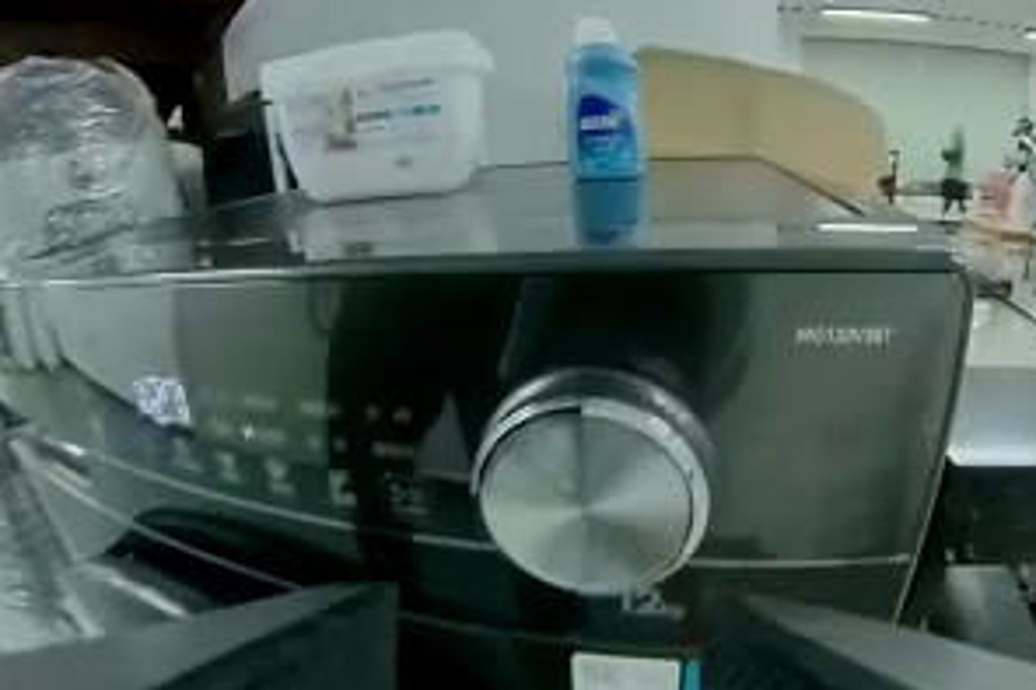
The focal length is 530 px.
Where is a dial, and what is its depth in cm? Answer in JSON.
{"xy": [593, 481], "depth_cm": 12.9}
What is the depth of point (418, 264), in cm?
14.2
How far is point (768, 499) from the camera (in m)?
0.138
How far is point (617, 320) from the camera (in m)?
0.132
